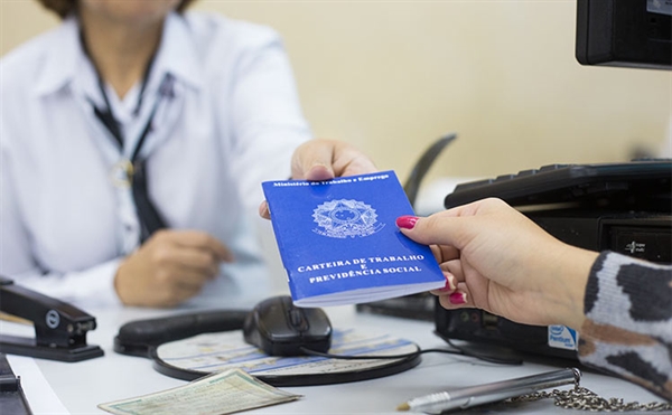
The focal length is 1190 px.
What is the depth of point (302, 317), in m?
0.903
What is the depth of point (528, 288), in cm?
74.9
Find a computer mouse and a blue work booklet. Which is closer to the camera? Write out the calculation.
Computer mouse: pixel (287, 328), depth ≈ 88.9 cm
Blue work booklet: pixel (347, 241), depth ≈ 79.0 cm
Depths: 79.0 < 88.9
Closer: blue work booklet
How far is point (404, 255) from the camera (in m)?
0.787
